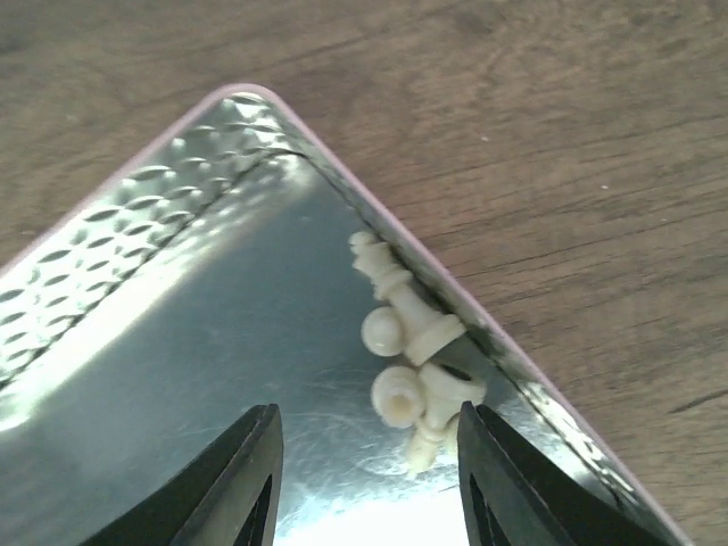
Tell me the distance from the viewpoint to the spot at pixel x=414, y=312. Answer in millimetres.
Close to 135 millimetres.
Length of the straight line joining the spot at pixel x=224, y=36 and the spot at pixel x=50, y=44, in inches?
Around 2.9 inches, point to point.
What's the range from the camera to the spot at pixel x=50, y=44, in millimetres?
Around 180 millimetres.
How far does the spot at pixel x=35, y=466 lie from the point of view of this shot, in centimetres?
15.3 centimetres.
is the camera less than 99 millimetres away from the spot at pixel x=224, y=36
no
